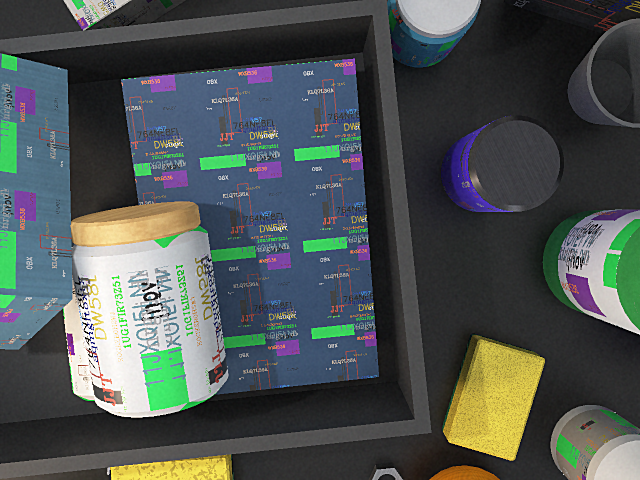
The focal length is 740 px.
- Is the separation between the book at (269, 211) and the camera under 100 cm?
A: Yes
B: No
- A
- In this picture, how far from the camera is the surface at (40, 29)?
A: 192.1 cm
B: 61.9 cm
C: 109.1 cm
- B
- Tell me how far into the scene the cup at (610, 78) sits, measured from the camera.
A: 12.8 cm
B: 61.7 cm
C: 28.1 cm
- B
